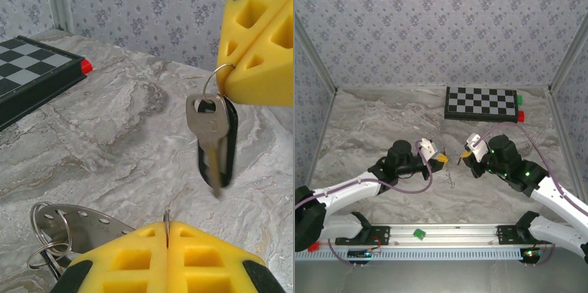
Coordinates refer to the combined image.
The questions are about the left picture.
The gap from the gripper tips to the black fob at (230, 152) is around 0.05 meters.
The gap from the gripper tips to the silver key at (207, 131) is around 0.05 meters.
